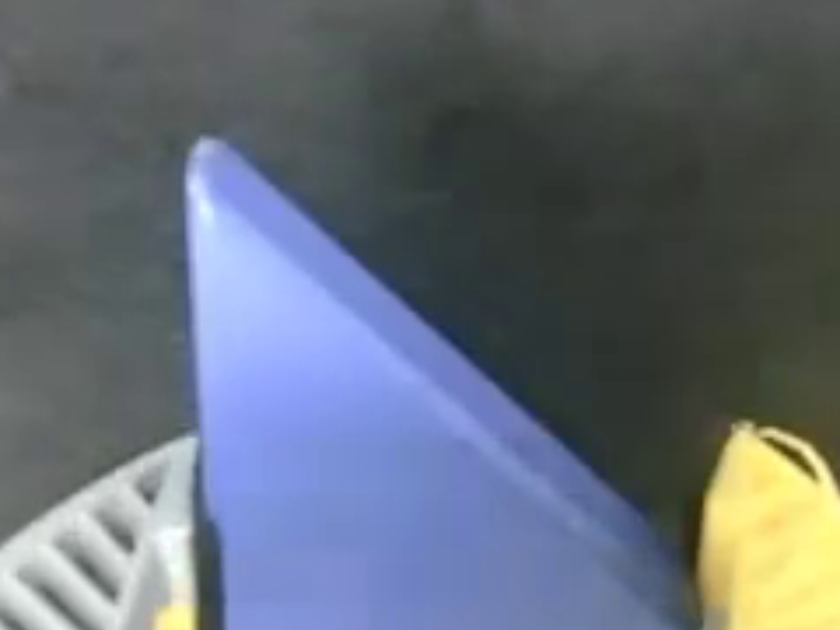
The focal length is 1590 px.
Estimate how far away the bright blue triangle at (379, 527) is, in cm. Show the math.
Actual span ≈ 3.0 cm
Edges: (218, 537), (634, 513)
Apparent span = √((634 - 218)² + (537 - 513)²) = 417 px
Distance = focal length × actual span / apparent span = 1590 × 3.0 / 417 = 11.4 cm
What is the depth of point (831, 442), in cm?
13.9
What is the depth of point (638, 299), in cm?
13.3
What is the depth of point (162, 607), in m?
0.110
